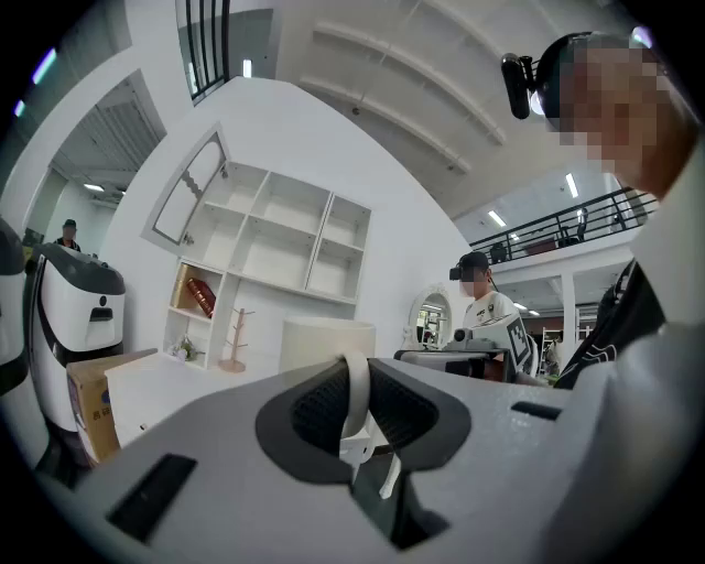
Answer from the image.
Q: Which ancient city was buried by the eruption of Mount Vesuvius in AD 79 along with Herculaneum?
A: Pompeii
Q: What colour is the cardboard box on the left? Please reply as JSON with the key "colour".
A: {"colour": "brown"}
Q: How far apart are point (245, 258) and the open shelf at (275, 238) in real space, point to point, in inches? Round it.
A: 9 inches
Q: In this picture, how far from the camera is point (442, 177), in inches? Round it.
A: 162 inches
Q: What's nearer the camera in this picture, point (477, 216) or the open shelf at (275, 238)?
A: The open shelf at (275, 238)
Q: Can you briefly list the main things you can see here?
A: A mug, gripper, shelves, books, mirror, cardboard box, machines and people
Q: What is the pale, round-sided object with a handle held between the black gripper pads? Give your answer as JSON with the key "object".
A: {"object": "mug"}
